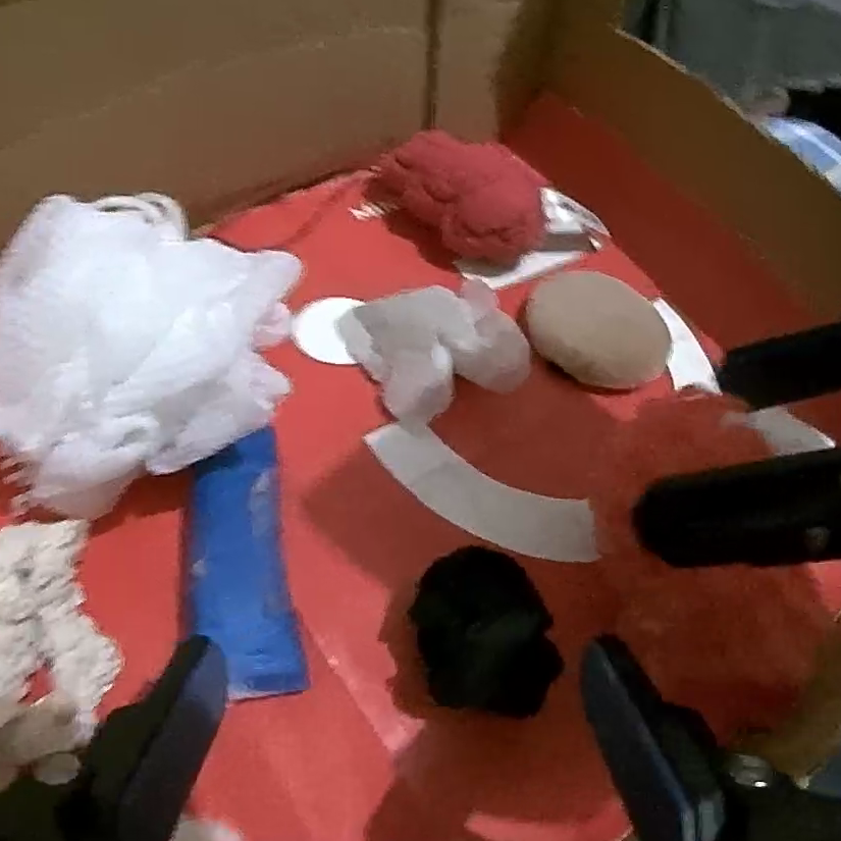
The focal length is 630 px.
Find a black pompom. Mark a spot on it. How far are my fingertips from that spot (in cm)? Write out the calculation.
Where the fingertips would meet: pixel (401, 647), depth ~ 13.1 cm
Black pompom: pixel (481, 627), depth ~ 13.6 cm
Ahead = object depth - fingertip depth = 13.6 - 13.1 = 0.5 cm
Right of the fingertips ~ 1.8 cm
Down from the fingertips ~ -0.3 cm
Distance = sqrt(ahead**2 + right**2 + down**2) = sqrt(0.5**2 + 1.8**2 + (-0.3)**2) = 1.9 cm
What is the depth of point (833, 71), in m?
0.72
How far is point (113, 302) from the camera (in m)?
0.13
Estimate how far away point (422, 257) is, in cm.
23.1
